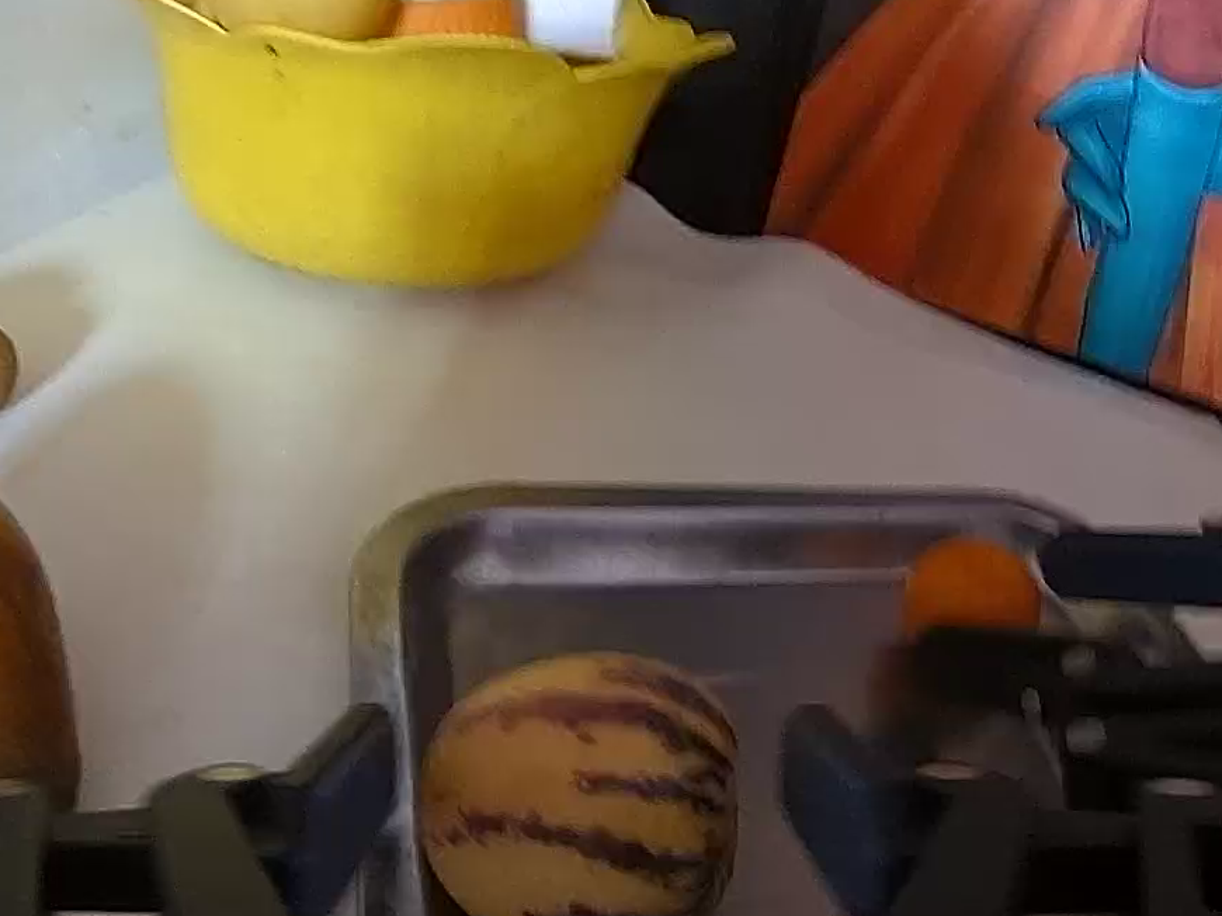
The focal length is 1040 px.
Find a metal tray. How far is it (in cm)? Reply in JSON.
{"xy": [693, 554], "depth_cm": 25.2}
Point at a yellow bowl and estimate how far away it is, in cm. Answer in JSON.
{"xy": [412, 146], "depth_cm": 29.2}
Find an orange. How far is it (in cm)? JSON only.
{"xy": [974, 589], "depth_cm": 22.5}
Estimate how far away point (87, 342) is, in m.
0.29
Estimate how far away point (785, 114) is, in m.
0.66
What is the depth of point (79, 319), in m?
0.30
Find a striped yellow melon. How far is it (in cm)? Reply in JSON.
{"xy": [580, 807], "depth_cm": 14.0}
